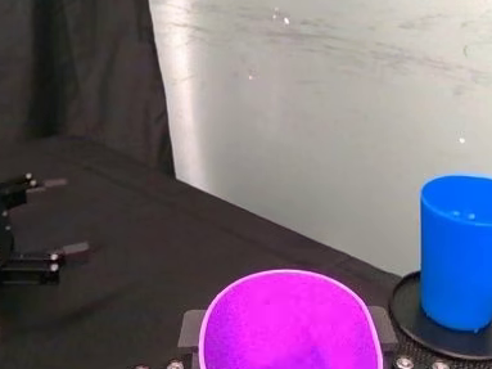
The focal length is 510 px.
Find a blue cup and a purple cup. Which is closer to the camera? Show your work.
Blue cup: pixel (487, 228), depth ≈ 26.9 cm
Purple cup: pixel (290, 346), depth ≈ 16.7 cm
Depths: 16.7 < 26.9
Answer: purple cup
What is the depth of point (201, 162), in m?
1.16
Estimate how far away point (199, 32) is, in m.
1.01
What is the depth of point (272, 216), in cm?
105.8
